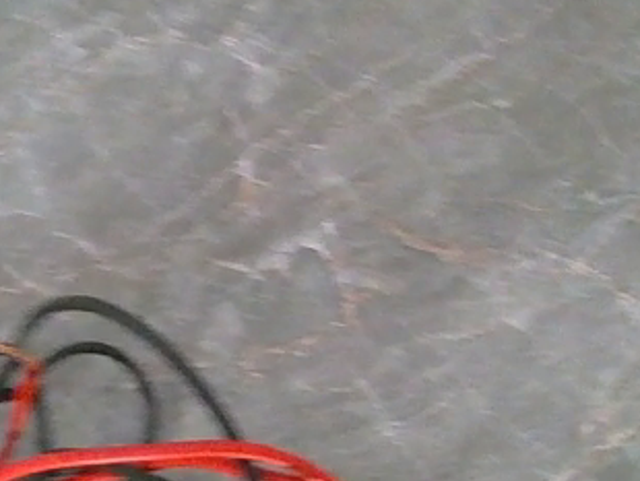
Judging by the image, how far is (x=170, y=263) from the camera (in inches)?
9.37

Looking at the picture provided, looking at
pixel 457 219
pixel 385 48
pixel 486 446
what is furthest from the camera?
pixel 385 48

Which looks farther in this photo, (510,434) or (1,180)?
(1,180)

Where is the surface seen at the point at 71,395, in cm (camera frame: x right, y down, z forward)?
(-7.3, 4.5, 22.8)

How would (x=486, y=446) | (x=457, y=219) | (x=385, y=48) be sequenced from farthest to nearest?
(x=385, y=48) → (x=457, y=219) → (x=486, y=446)

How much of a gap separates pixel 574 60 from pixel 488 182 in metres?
0.043

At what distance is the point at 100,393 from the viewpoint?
227mm

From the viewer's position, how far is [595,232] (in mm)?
226

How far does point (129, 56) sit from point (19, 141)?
46 mm

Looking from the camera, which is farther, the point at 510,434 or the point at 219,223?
the point at 219,223

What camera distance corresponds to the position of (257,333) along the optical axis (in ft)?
0.747

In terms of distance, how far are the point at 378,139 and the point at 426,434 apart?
86 millimetres

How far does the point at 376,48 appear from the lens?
0.253 meters

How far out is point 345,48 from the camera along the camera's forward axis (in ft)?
0.834

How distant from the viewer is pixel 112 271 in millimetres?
239

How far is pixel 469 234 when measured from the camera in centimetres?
23.0

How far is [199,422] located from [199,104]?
9.9 cm

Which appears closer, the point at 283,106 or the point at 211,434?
the point at 211,434

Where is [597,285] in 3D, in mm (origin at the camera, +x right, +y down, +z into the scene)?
(71, 12, 221)

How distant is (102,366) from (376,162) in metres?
0.100

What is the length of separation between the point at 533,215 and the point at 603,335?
37 millimetres

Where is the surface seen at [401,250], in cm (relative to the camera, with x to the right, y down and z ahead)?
(2.2, 0.3, 23.1)

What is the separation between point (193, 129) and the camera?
252 millimetres
